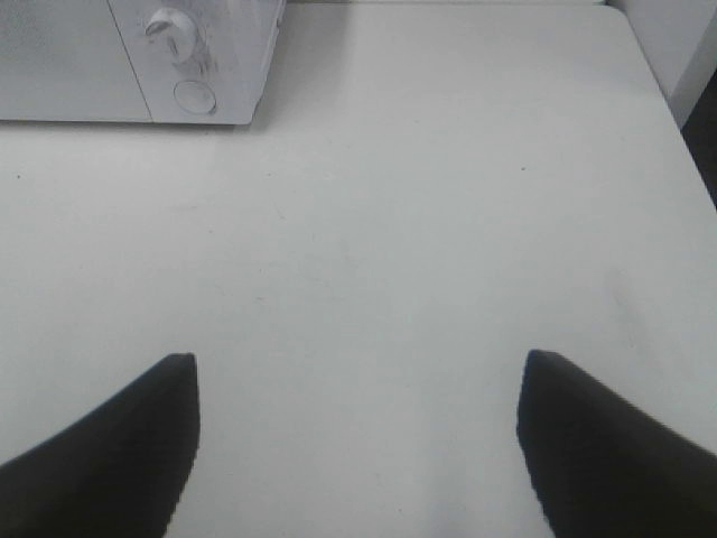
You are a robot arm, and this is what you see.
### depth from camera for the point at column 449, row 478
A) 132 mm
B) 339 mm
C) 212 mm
B)

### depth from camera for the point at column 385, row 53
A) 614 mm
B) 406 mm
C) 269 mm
A)

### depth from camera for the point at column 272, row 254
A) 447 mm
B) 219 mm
A)

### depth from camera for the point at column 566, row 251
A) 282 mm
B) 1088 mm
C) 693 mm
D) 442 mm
D)

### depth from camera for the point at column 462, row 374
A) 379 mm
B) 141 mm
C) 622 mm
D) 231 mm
A)

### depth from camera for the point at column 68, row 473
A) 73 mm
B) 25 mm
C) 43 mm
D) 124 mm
A)

